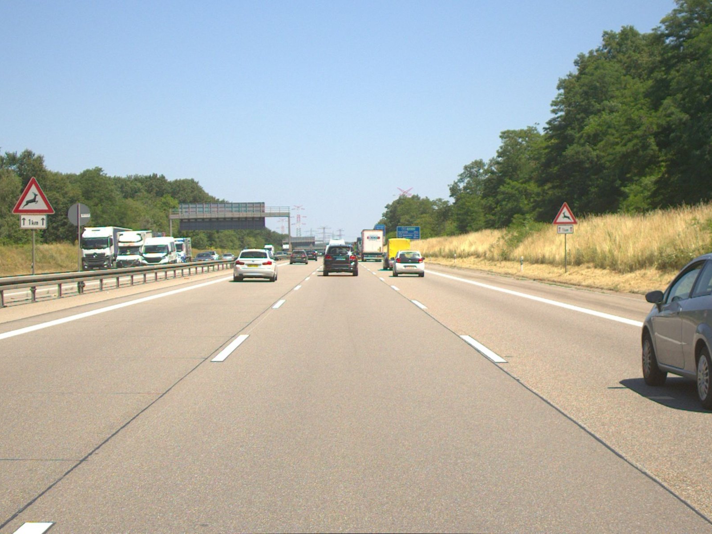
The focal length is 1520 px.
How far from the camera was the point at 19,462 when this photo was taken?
10.6 meters

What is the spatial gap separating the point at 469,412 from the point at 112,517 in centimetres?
601

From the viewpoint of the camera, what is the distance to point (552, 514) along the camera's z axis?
8612 mm

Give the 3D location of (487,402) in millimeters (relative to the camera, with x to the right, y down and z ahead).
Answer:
(1276, 1303, 14767)

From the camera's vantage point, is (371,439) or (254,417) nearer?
(371,439)

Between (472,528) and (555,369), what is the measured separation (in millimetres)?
10823

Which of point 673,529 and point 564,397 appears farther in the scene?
point 564,397

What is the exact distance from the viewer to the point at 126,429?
40.8ft

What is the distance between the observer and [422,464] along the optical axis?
1053cm

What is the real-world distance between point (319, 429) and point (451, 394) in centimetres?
324

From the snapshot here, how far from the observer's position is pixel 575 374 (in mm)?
18152

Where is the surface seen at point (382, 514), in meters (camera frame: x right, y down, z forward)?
(0.15, 1.39, 8.64)

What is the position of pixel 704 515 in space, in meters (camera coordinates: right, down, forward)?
(1.97, 1.39, 8.61)

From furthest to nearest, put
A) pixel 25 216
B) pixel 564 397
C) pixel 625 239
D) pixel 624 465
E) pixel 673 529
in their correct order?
pixel 625 239, pixel 25 216, pixel 564 397, pixel 624 465, pixel 673 529

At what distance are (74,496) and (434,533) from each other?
8.06 feet

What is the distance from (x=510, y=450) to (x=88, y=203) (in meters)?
41.1

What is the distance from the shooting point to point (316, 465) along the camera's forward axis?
10.5 meters

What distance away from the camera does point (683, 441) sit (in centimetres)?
1196

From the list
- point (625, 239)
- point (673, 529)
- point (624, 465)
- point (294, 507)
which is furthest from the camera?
point (625, 239)

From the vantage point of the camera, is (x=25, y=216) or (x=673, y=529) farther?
(x=25, y=216)

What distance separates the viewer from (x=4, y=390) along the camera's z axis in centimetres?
1572

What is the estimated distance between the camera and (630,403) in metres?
14.7

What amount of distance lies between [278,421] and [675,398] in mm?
4484
